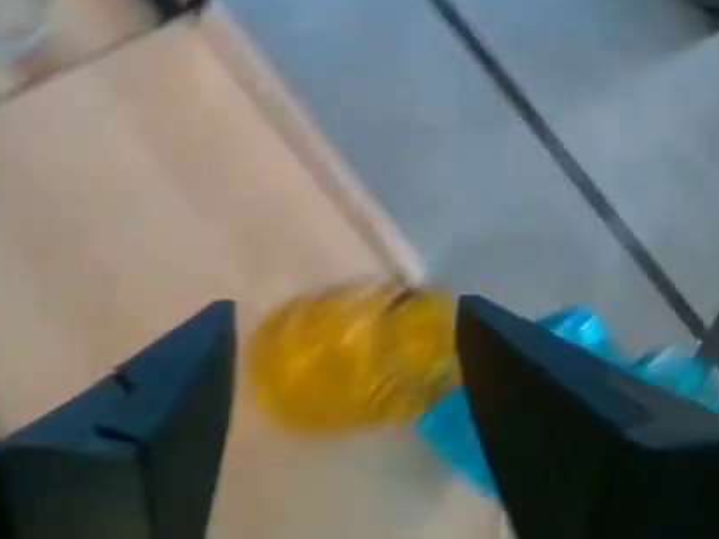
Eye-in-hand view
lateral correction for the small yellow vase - right
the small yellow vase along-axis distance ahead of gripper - 80 mm
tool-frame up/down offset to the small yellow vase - down: 65 mm
